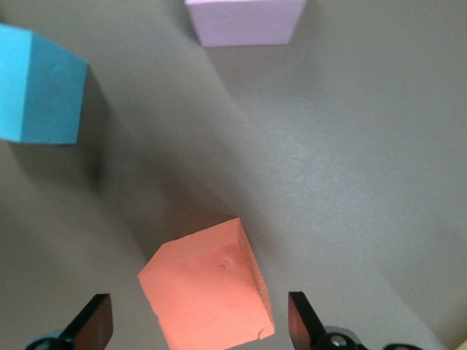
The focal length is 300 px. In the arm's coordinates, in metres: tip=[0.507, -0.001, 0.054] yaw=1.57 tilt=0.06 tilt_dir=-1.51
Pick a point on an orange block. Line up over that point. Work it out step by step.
Orange block: at (202, 282)
Going straight down, the gripper lands at: (201, 294)
Error right in the image ≈ 0.000 m
Error up in the image ≈ 0.006 m
Image right, in the arm's axes = (cos(yaw), sin(yaw)) = (cos(1.57), sin(1.57)) = (0.001, 1.000)
Image up, in the arm's axes = (-sin(yaw), cos(yaw)) = (-1.000, 0.001)
Move = error right × image right + error up × image up = 0.000 × (0.001, 1.000) + 0.006 × (-1.000, 0.001) = (-0.006, 0.000) m
Goal = tip + move = (0.507, -0.001) + (-0.006, 0.000) = (0.501, -0.001) m
Distance to move = √((-0.006)² + 0.000²) = 0.006 m
Lined up before the move (within 0.02 m)? 0.006 < 0.02, so yes
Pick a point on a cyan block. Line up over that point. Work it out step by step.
Cyan block: at (28, 81)
Going straight down, the gripper lands at: (201, 294)
Error right in the image ≈ -0.091 m
Error up in the image ≈ 0.117 m
Image right, in the arm's axes = (cos(yaw), sin(yaw)) = (cos(1.57), sin(1.57)) = (0.001, 1.000)
Image up, in the arm's axes = (-sin(yaw), cos(yaw)) = (-1.000, 0.001)
Move = error right × image right + error up × image up = -0.091 × (0.001, 1.000) + 0.117 × (-1.000, 0.001) = (-0.117, -0.091) m
Goal = tip + move = (0.507, -0.001) + (-0.117, -0.091) = (0.390, -0.092) m
Distance to move = √((-0.117)² + (-0.091)²) = 0.148 m
Lined up before the move (within 0.02 m)? 0.148 ≥ 0.02, so no
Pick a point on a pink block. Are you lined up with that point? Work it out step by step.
Pink block: at (224, 22)
Going straight down, the gripper lands at: (201, 294)
Error right in the image ≈ 0.013 m
Error up in the image ≈ 0.151 m
Image right, in the arm's axes = (cos(yaw), sin(yaw)) = (cos(1.57), sin(1.57)) = (0.001, 1.000)
Image up, in the arm's axes = (-sin(yaw), cos(yaw)) = (-1.000, 0.001)
Move = error right × image right + error up × image up = 0.013 × (0.001, 1.000) + 0.151 × (-1.000, 0.001) = (-0.151, 0.013) m
Goal = tip + move = (0.507, -0.001) + (-0.151, 0.013) = (0.356, 0.012) m
Distance to move = √((-0.151)² + 0.013²) = 0.152 m
Lined up (within 0.02 m)? 0.152 ≥ 0.02, so no
